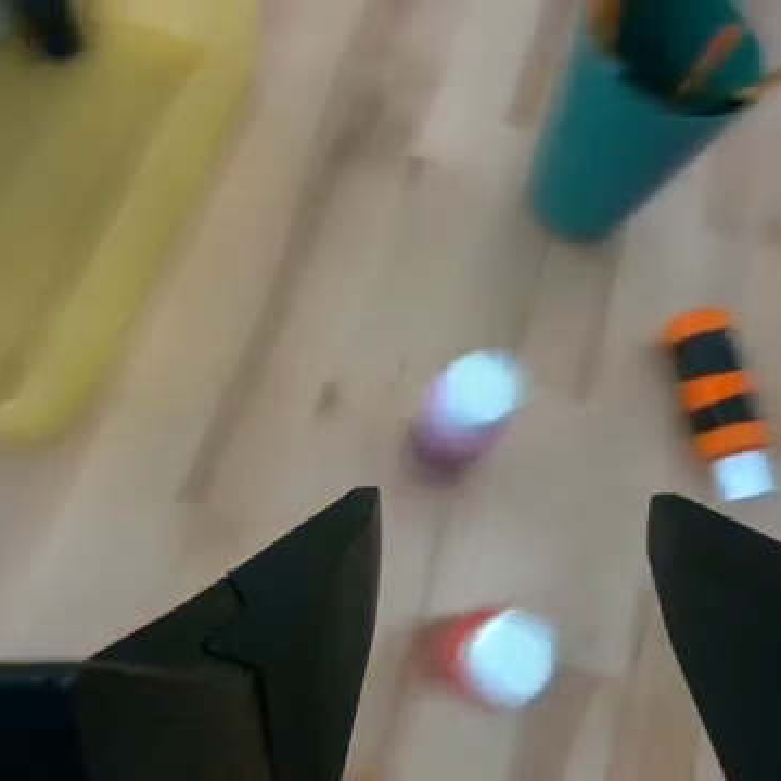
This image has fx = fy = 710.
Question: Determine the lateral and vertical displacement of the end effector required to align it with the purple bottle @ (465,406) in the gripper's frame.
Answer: left by 6 millimeters, down by 32 millimeters

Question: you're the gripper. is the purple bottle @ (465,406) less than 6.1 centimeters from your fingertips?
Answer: nope

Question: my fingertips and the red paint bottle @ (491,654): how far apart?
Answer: around 128 millimeters

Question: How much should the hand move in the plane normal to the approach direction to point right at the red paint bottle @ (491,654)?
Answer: right by 2 millimeters, down by 96 millimeters

